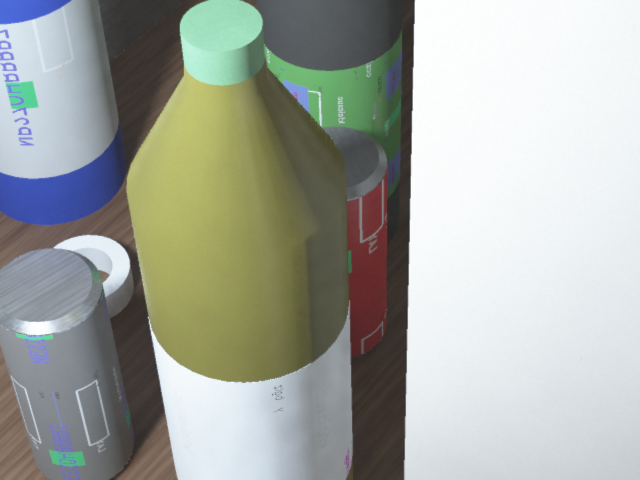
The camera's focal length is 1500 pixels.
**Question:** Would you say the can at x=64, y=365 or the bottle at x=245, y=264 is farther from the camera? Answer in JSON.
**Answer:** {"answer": "can"}

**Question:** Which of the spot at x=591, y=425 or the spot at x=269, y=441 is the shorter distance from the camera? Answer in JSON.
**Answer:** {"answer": "spot at x=591, y=425"}

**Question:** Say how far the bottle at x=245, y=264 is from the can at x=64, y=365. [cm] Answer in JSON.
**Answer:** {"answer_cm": 16.3}

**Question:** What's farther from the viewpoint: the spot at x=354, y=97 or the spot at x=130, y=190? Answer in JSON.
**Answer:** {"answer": "spot at x=354, y=97"}

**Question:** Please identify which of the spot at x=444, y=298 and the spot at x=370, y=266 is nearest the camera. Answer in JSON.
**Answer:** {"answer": "spot at x=444, y=298"}

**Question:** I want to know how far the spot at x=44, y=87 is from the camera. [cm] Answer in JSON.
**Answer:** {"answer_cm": 82.9}

